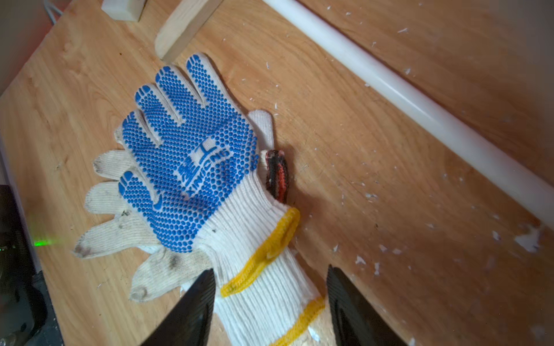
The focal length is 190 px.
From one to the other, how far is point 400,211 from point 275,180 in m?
0.087

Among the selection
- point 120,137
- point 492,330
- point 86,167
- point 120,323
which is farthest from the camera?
point 86,167

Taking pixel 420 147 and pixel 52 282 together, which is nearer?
pixel 420 147

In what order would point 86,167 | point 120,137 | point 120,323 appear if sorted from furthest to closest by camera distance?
1. point 86,167
2. point 120,137
3. point 120,323

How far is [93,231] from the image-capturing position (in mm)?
199

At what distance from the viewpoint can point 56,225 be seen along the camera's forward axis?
0.230 m

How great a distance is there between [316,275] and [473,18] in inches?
7.96

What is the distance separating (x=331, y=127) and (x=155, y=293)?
0.652ft

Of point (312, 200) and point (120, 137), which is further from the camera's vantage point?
point (120, 137)

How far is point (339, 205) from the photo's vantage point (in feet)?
0.464

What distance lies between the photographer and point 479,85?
0.129 meters

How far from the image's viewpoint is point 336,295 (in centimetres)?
8.8

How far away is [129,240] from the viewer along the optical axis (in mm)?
180

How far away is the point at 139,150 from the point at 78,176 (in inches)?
4.64

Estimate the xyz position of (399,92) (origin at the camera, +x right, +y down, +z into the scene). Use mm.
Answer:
(83, -46, 125)

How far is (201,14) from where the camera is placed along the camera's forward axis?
0.206 meters

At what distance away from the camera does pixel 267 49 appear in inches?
7.18

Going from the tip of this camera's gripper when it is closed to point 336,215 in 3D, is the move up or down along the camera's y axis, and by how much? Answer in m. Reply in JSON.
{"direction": "up", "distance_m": 0.019}

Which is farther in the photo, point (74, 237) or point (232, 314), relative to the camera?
point (74, 237)

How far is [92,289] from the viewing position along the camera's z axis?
0.647 ft

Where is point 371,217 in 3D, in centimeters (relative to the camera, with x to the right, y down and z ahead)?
(7.0, 3.1, 13.4)

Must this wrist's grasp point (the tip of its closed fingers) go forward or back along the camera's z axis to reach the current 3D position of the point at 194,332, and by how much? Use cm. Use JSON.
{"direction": "back", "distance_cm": 1.9}

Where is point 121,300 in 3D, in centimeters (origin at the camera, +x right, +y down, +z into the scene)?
(-14.3, 11.8, 18.5)

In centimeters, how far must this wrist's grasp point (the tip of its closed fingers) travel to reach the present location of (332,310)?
4.0

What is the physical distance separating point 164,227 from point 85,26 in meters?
0.328

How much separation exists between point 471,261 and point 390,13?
0.566ft

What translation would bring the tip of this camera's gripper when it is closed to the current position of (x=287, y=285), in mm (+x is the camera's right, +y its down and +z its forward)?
(11, 23, 37)
